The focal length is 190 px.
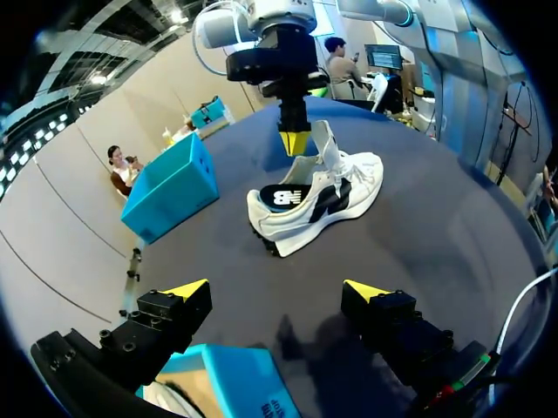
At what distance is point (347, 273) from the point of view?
265mm

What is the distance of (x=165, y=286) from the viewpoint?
36.4cm

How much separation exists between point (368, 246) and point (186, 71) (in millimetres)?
2594

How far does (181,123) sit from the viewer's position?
2065 mm

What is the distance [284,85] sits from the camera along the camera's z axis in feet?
0.64

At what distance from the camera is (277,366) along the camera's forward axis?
201 mm

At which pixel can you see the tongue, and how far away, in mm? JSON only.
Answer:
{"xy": [326, 144], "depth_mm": 242}

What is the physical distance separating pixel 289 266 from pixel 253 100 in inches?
93.21

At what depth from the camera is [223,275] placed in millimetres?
339

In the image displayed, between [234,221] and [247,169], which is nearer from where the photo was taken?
[234,221]

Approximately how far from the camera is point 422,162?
340 millimetres

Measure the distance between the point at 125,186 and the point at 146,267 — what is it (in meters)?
1.88

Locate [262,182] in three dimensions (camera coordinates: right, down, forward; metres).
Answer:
(-0.039, -0.083, 0.487)

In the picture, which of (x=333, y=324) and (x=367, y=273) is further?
(x=367, y=273)

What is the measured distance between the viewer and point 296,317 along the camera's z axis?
0.808 ft

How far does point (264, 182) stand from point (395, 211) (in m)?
0.33

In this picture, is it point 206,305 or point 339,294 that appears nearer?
point 206,305

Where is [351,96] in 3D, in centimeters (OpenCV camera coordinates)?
(81.4, -128.7, 160.6)
